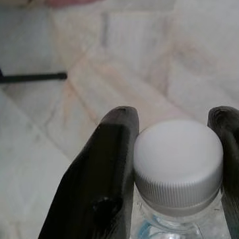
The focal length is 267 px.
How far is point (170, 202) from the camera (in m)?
0.072
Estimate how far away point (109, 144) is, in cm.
6.9
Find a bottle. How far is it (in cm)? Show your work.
Location: (177, 166)
Endpoints: (136, 187), (220, 187)
Size in pixels = 220 - 136 = 84 px
Actual size ~ 2.4 cm
Depth = focal length * actual size / size in pixels = 267 * 2.4 / 84 = 7.6 cm
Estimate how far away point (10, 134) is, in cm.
86.1
